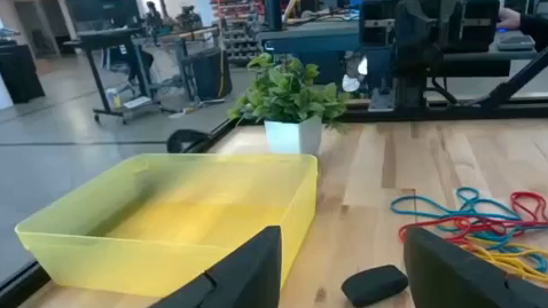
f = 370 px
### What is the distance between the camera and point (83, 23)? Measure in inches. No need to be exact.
Point (83, 23) appears at a camera distance of 137in.

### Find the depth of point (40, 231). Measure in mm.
From where the picture was taken, point (40, 231) is about 364mm away.

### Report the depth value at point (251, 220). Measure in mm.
The range from the camera to point (251, 220) is 407mm.

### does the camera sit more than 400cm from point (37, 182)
Nope.

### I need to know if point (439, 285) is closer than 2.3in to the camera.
Nope.

